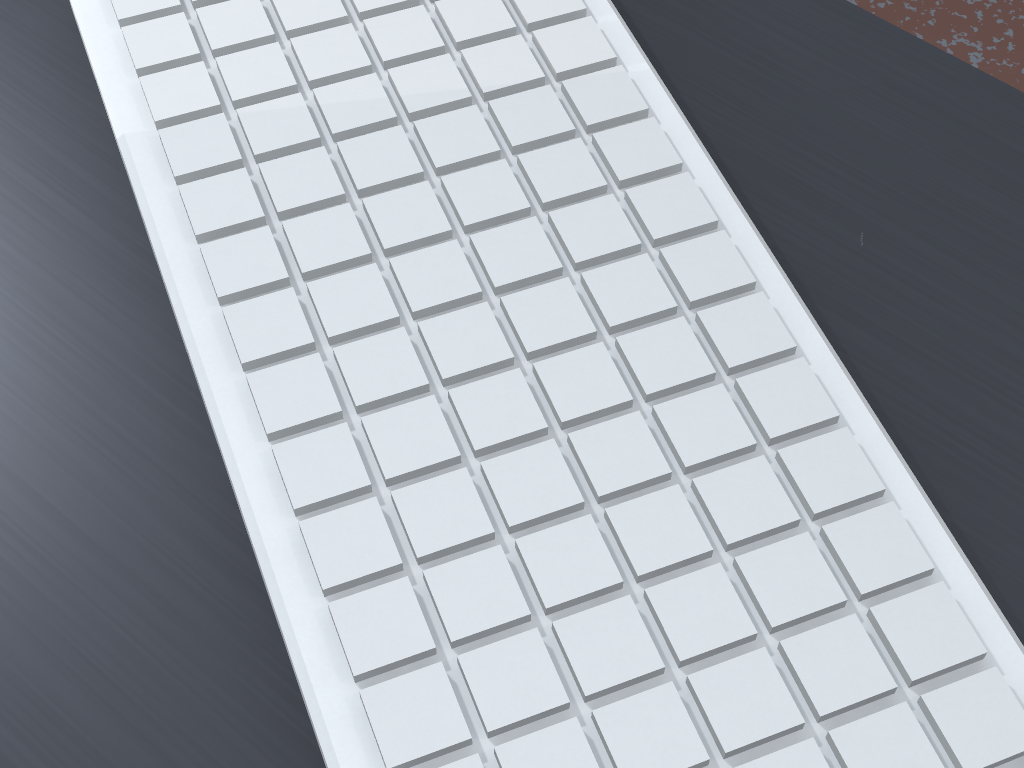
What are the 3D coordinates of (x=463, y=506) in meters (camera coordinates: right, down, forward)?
(-0.010, 0.024, 0.301)

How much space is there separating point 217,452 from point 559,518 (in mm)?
78

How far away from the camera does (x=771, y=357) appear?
32.4 centimetres

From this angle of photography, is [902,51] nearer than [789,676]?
No

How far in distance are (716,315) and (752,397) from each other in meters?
0.02

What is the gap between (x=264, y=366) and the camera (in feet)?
1.06

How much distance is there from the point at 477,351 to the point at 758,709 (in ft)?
0.31

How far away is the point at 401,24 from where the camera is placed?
382mm

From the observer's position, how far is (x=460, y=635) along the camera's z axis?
11.22 inches

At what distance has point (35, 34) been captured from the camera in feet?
1.32

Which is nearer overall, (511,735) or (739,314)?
(511,735)

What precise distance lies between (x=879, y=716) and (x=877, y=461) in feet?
0.19

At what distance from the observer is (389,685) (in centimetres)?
27.9

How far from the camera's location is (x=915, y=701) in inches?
11.07

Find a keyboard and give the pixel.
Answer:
(533, 403)

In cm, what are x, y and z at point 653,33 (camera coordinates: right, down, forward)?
(3.8, -9.3, 40.5)

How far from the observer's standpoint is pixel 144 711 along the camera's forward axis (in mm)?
294

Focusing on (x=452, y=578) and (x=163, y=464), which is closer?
(x=452, y=578)
